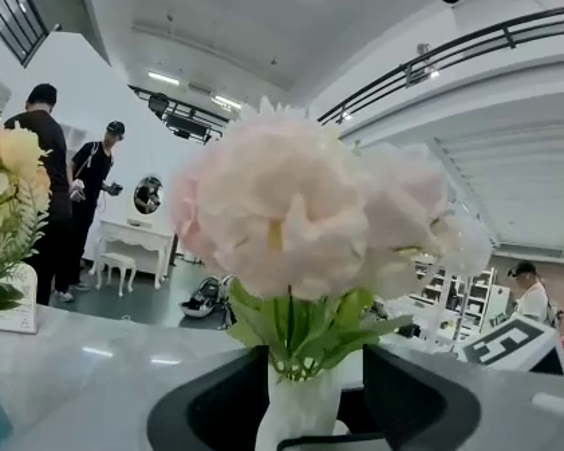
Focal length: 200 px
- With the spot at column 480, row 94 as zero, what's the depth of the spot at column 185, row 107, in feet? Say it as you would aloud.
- Twelve feet.
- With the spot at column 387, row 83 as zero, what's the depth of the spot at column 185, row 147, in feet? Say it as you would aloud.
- Three feet.
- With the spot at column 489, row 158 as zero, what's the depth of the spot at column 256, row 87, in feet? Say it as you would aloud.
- Fifteen feet.
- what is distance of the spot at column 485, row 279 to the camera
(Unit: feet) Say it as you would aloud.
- Thirteen feet.
